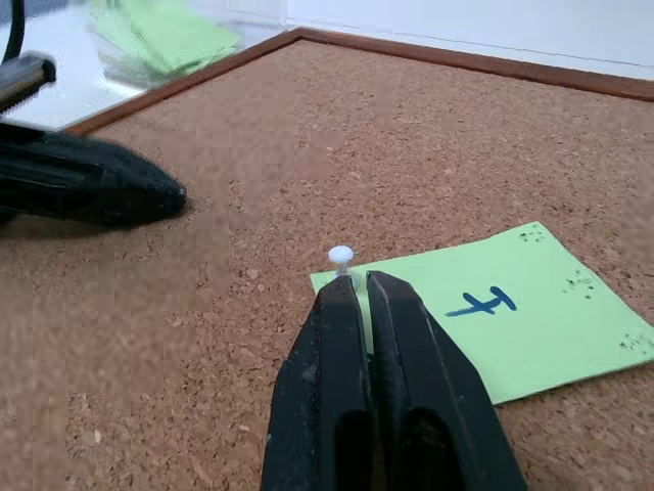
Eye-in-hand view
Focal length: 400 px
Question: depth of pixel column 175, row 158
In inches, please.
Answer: Approx. 7.5 in

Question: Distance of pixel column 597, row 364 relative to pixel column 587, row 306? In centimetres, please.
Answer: Approx. 1.8 cm

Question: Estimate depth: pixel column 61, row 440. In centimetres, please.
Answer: Approx. 9.7 cm

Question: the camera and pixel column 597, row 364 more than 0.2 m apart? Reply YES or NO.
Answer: NO

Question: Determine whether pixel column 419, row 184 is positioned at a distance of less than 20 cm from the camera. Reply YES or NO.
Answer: YES

